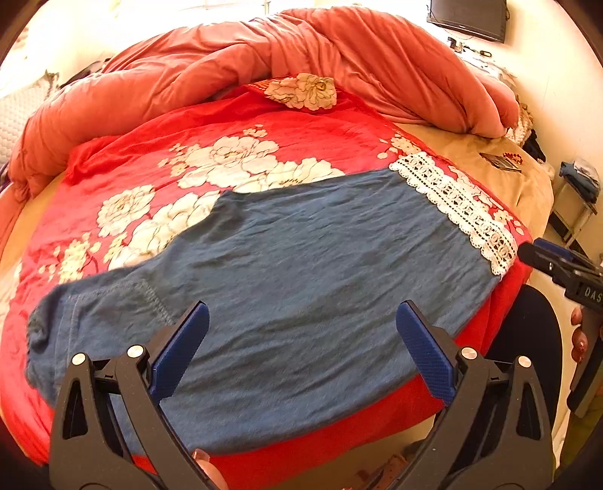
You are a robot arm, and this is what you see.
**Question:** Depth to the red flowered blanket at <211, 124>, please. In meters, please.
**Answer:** 0.442 meters.

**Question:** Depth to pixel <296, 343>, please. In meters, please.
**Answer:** 0.148 meters.

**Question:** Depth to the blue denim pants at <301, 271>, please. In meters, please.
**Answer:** 0.189 meters.

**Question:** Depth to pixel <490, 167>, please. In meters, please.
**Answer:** 0.387 meters.

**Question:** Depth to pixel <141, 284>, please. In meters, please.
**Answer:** 0.165 meters.

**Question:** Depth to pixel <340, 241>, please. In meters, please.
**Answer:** 0.206 meters.

